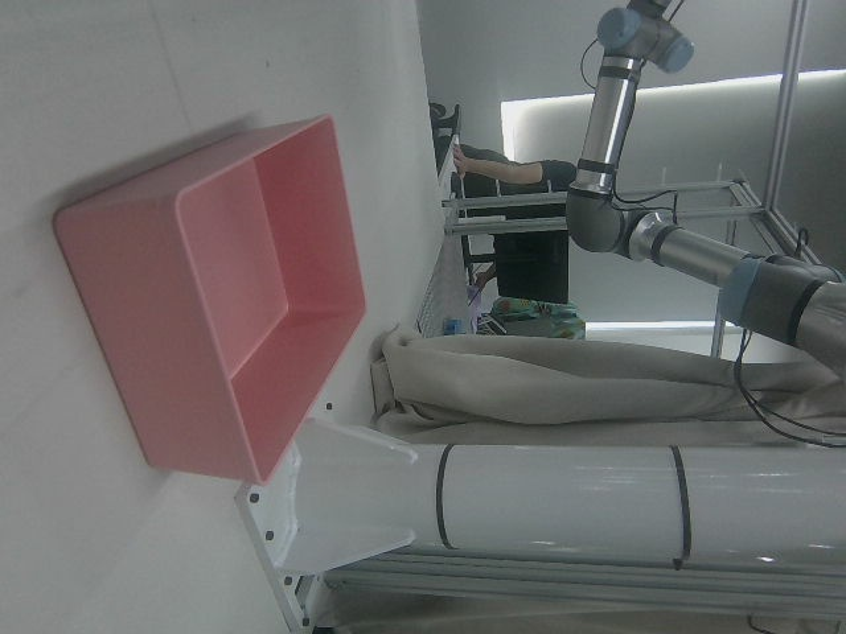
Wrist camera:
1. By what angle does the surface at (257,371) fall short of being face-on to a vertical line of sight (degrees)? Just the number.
89
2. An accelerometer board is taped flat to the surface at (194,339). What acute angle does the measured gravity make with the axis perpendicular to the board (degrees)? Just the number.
87
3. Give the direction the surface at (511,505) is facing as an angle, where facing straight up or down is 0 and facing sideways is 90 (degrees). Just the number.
89
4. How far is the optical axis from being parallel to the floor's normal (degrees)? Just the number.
78
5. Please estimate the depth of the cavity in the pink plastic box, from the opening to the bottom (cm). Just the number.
9.7
